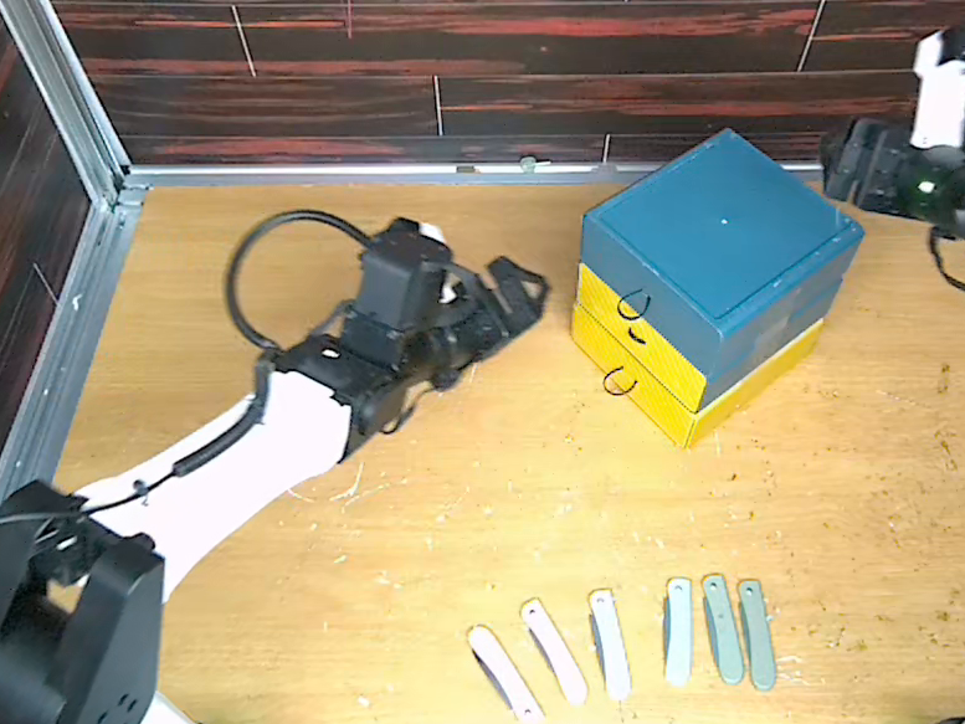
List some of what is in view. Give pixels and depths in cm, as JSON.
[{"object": "green fruit knife", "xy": [718, 615], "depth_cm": 85.8}]
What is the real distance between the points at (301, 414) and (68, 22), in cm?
71.8
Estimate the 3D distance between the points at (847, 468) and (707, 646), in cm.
25.5
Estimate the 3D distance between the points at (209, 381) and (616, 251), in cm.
49.1
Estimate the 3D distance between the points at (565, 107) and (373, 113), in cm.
25.1
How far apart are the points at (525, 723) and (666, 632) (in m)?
0.154
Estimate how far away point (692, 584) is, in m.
0.881
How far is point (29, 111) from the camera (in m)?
1.091
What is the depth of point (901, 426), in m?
0.994
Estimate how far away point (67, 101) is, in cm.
113.0
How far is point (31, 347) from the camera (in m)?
1.103
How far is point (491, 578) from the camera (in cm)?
89.2
